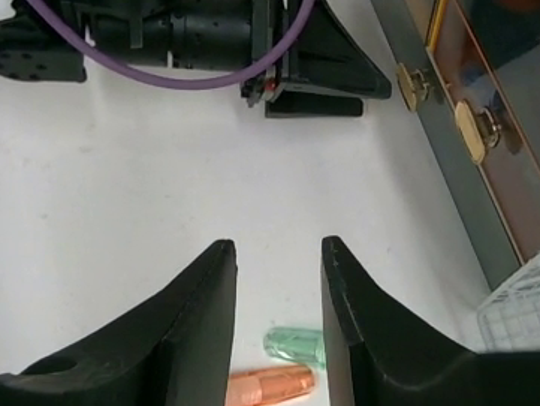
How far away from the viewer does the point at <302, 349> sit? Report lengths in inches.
16.7 inches

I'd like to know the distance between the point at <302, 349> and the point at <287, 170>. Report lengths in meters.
0.141 meters

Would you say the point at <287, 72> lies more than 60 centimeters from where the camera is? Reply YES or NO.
NO

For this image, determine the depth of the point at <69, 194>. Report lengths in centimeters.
49.0 centimeters

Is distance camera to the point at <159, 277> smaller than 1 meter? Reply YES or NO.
YES

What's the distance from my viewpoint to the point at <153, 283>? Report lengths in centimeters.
45.5 centimeters

